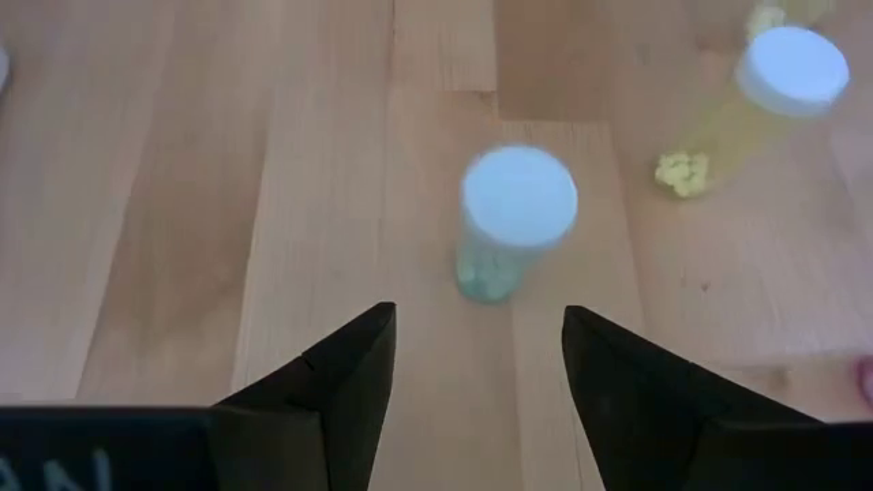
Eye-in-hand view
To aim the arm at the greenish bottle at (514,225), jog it 6 mm to the right and 27 mm up.
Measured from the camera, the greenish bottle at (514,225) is 97 mm away.
